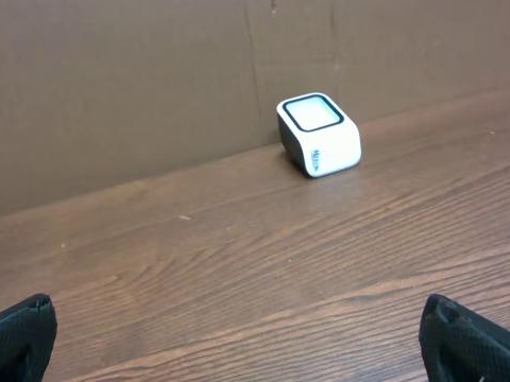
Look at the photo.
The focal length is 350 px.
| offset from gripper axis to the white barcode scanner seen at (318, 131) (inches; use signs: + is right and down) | (+4.7, +2.6) |
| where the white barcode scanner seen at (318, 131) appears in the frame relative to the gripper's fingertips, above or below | above |
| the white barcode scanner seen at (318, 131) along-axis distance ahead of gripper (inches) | 16.1 |
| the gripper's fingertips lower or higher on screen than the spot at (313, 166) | lower |
